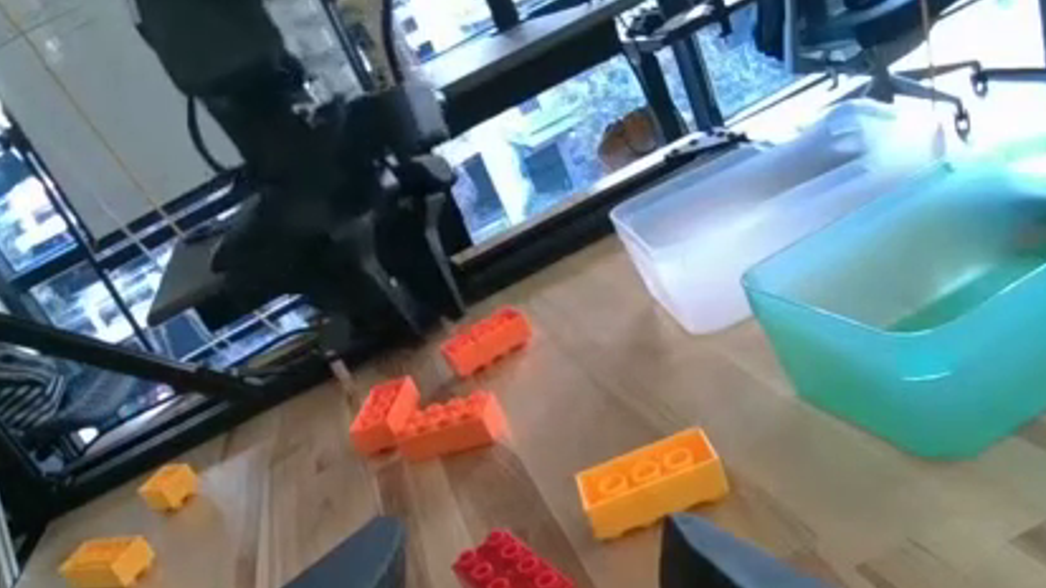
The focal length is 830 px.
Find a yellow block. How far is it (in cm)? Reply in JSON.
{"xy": [110, 561], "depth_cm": 55.6}
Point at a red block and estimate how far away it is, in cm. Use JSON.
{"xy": [515, 584], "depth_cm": 35.7}
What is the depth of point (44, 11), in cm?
306.2
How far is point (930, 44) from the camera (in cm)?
308.3
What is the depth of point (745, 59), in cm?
334.6
